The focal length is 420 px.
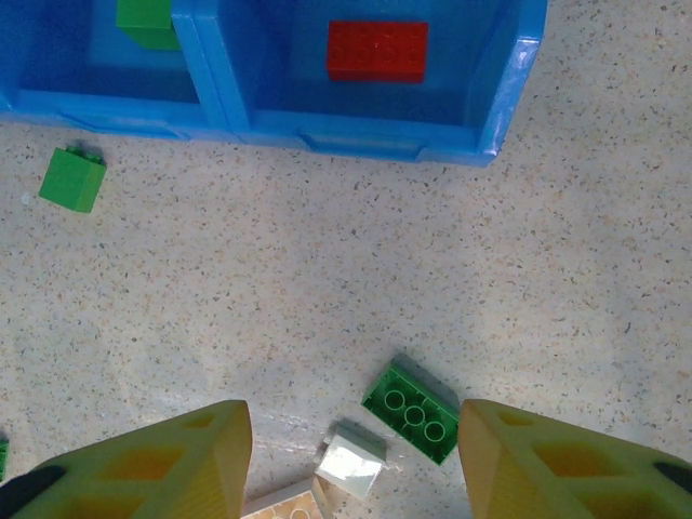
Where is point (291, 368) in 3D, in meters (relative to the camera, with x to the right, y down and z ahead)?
(-0.040, 0.074, 0.300)

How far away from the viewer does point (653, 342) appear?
0.274 m

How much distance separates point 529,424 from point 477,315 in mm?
217

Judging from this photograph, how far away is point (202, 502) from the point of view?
6.5cm

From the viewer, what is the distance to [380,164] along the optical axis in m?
0.292

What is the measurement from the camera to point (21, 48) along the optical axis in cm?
25.9

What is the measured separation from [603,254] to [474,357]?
0.109 m

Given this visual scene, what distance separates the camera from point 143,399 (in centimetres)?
31.3

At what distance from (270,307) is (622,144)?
26.0cm

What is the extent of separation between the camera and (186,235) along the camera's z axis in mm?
307

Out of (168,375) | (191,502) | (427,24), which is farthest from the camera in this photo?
(168,375)

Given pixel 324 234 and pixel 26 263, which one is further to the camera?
pixel 26 263

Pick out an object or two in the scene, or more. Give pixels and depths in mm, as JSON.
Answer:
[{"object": "green brick", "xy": [411, 411], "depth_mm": 275}]

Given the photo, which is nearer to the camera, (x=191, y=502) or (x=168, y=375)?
(x=191, y=502)

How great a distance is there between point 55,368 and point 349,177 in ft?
0.872

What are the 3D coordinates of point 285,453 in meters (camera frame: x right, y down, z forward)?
(-0.044, 0.136, 0.301)

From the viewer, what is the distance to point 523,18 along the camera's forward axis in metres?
0.172

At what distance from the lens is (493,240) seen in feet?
0.932
